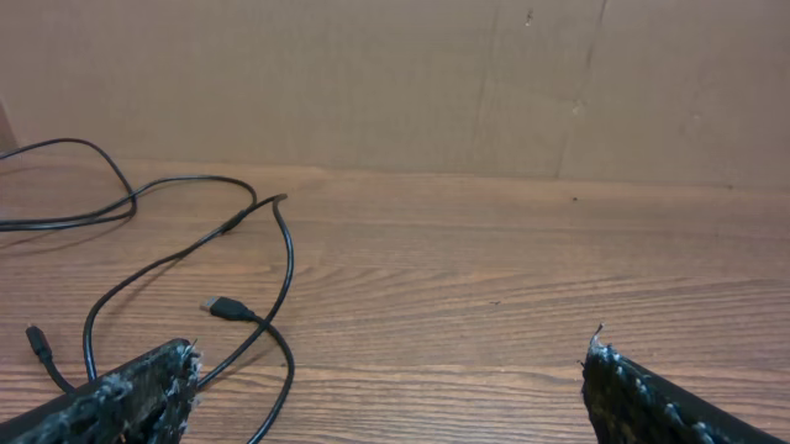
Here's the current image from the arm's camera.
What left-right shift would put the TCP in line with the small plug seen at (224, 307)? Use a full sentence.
To line the gripper up with the small plug seen at (224, 307), it needs to move 14.3 cm left.
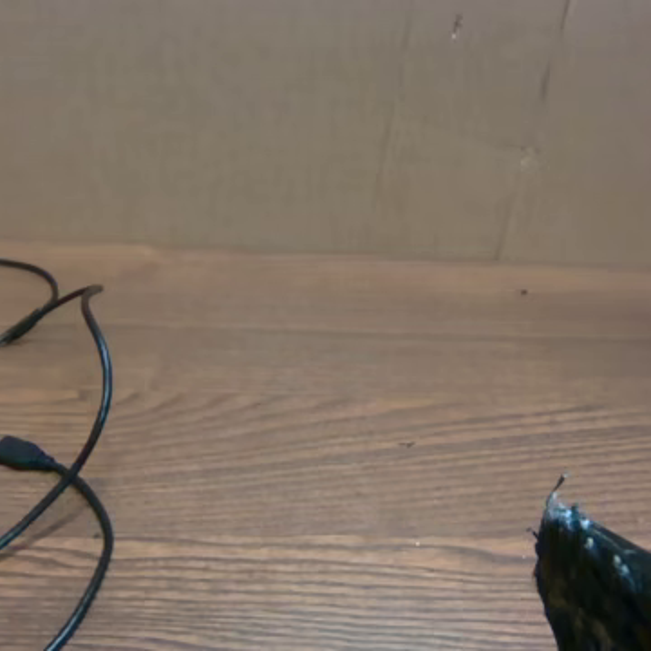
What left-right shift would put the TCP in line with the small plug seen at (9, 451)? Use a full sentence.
To line the gripper up with the small plug seen at (9, 451), it needs to move 14.3 cm left.
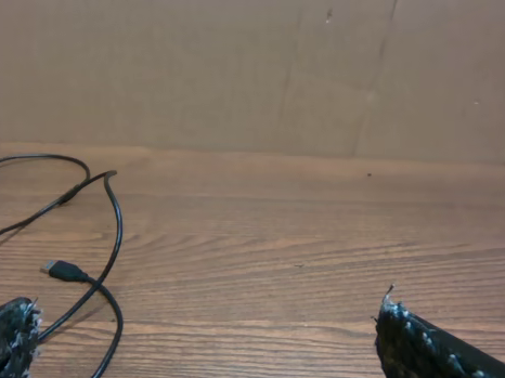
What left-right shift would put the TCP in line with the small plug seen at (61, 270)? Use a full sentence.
To line the gripper up with the small plug seen at (61, 270), it needs to move 14.3 cm left.
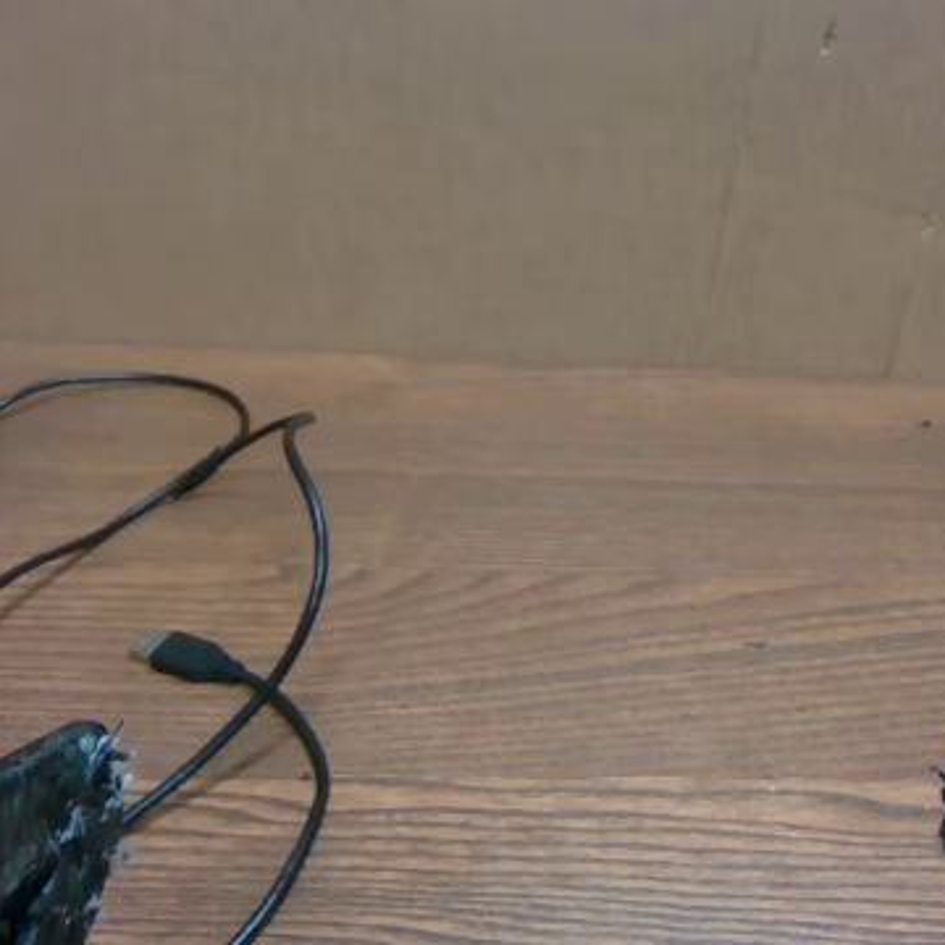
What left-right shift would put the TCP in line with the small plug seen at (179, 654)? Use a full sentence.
To line the gripper up with the small plug seen at (179, 654), it needs to move 14.3 cm left.
